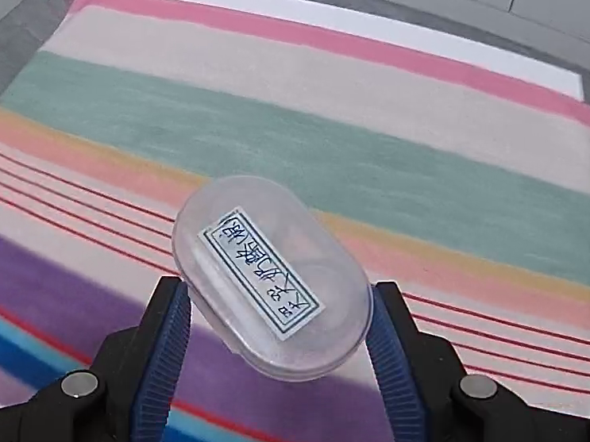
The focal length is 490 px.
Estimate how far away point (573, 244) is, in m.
0.318
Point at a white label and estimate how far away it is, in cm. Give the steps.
Pixel: (276, 291)
Endpoints: (242, 288), (281, 255)
Span in the image = sqrt((281 - 242)**2 + (288 - 255)**2) = 51 px
Physical span ~ 1.2 cm
Distance = focal length * physical span / span in the image = 490 * 1.2 / 51 = 11.5 cm
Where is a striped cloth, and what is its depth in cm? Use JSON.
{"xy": [457, 177], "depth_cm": 35.8}
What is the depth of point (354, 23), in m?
0.468
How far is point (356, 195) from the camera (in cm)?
35.1
